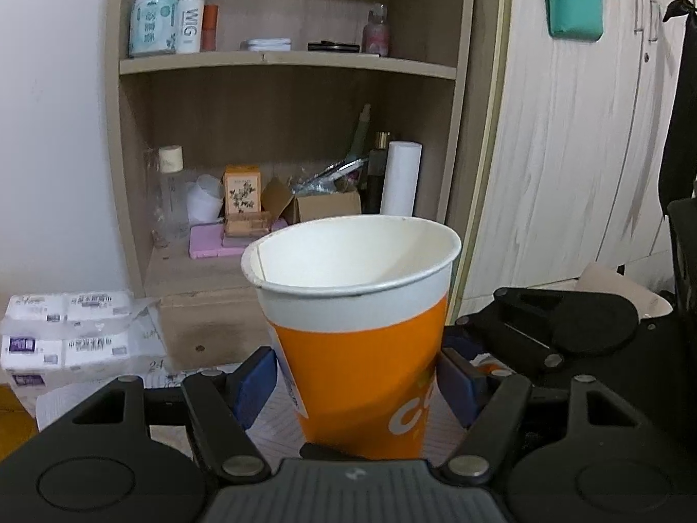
required jaw opening for the orange paper cup seen at (352, 294) (centimetres)	6.4
estimated depth of the orange paper cup seen at (352, 294) (centimetres)	11.3
